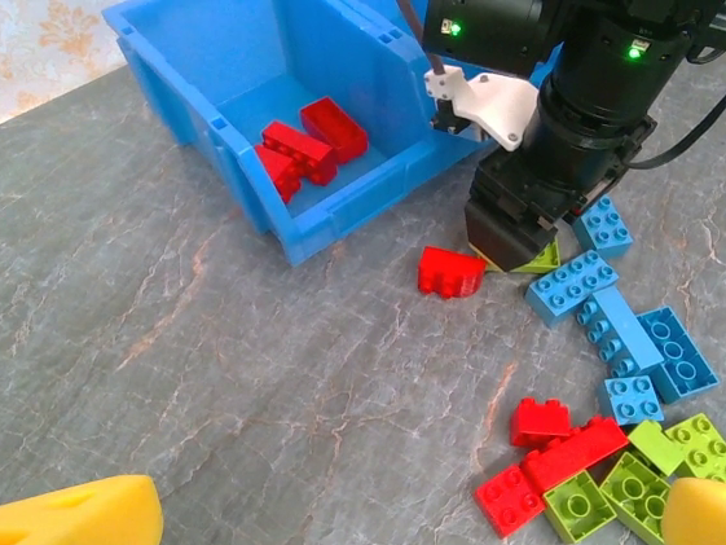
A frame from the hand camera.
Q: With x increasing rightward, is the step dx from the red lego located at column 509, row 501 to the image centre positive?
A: no
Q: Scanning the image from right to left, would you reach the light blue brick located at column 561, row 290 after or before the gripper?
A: before
